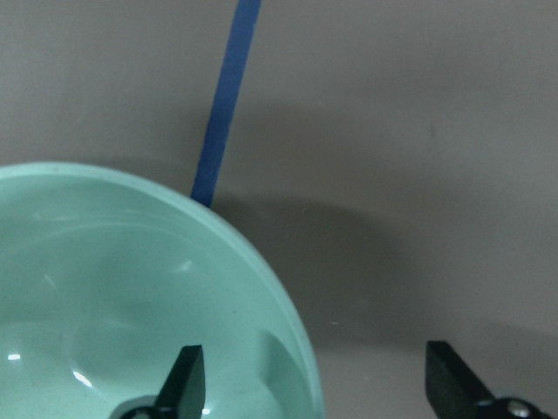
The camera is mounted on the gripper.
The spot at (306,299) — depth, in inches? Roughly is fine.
about 7 inches
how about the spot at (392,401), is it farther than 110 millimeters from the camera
yes
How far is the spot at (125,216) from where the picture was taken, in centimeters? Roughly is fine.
about 17 centimeters
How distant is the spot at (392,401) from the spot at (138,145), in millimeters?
about 162 millimeters
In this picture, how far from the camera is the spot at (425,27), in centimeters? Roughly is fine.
about 16 centimeters
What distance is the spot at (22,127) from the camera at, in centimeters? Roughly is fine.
about 17 centimeters
